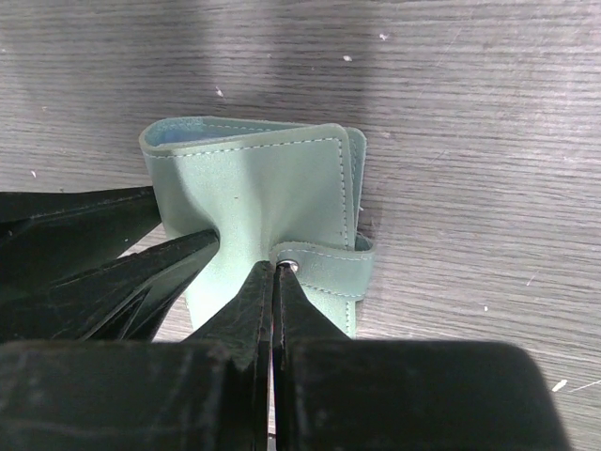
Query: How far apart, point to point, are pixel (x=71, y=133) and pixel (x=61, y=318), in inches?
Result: It comes to 3.9 inches.
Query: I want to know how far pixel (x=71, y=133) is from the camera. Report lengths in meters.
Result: Looks like 0.162 meters.
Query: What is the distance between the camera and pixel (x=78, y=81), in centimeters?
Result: Somewhere near 14.9 centimeters.
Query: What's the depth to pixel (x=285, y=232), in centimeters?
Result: Looks like 14.6 centimeters.
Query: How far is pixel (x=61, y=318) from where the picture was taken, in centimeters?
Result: Somewhere near 9.2 centimeters.
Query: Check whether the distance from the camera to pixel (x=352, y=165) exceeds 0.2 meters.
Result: no
